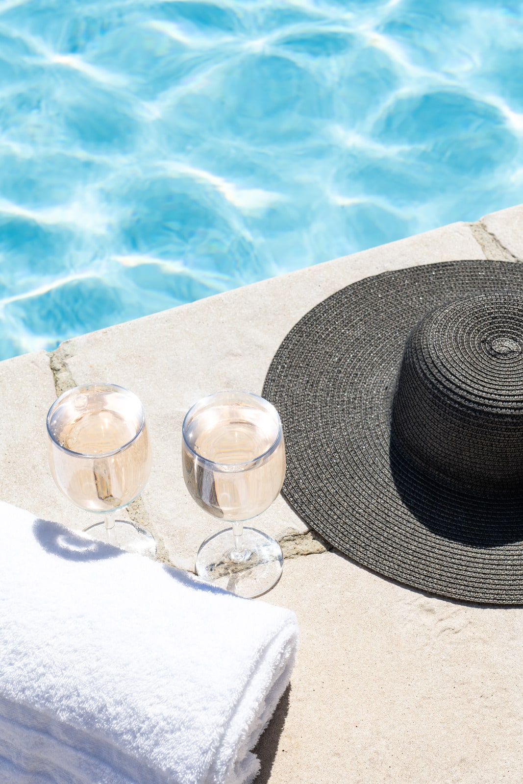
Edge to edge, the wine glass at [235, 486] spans three inches.
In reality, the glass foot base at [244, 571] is three inches wide.
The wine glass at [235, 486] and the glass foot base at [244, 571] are eight inches apart.
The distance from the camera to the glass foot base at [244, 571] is forty inches.
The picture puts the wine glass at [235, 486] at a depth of thirty-three inches.
